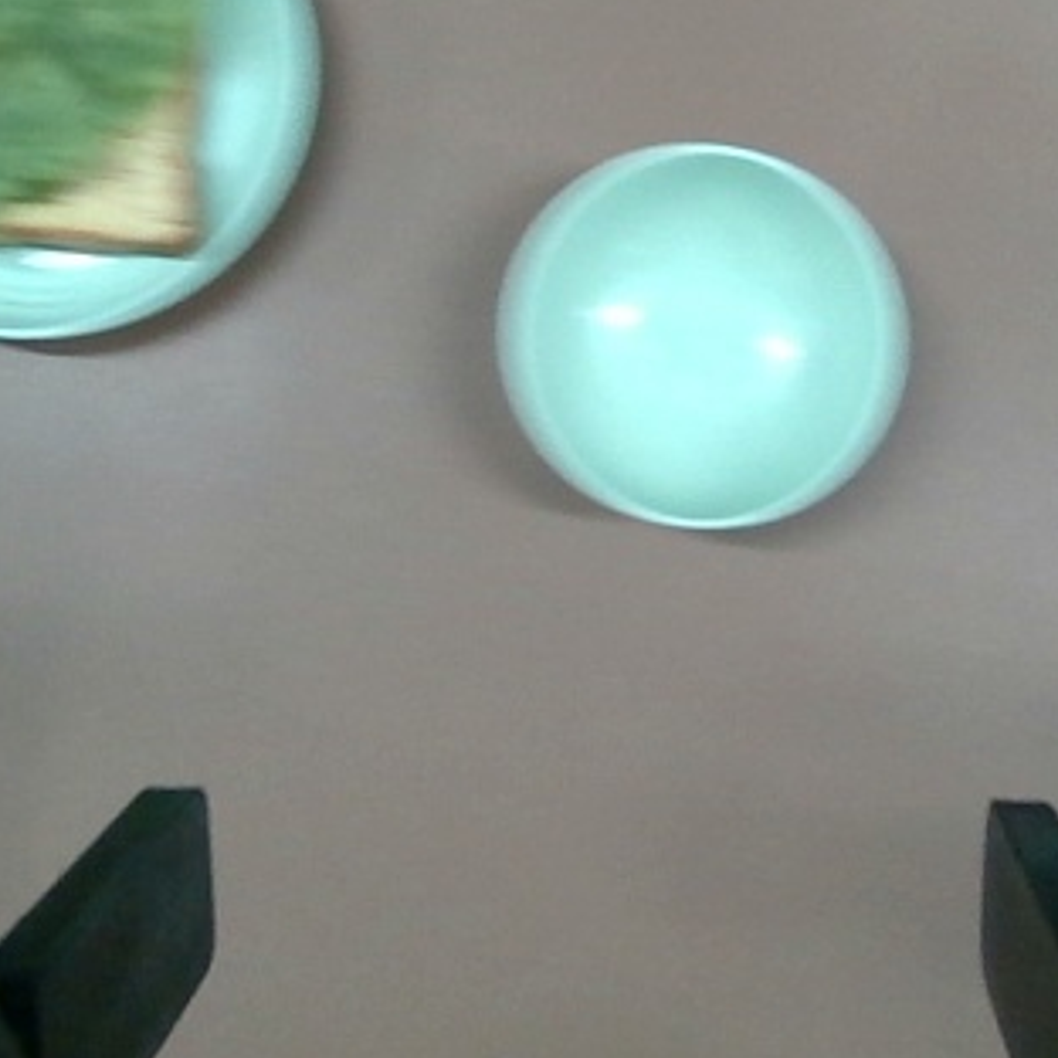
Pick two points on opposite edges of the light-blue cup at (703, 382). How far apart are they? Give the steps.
True span ~ 13.6 cm
Opposite edges: (703, 144), (703, 527)
Span in the image = 527 - 144 = 383 px
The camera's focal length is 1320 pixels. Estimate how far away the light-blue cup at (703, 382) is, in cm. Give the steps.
Distance = focal length * true span / span in the image = 1320 * 13.6 / 383 = 46.9 cm
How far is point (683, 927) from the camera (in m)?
0.491
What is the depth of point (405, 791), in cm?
48.7
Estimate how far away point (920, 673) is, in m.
0.507
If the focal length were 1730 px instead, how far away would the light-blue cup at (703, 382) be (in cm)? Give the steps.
Distance = focal length * true span / span in the image = 1730 * 13.6 / 383 = 61.4 cm
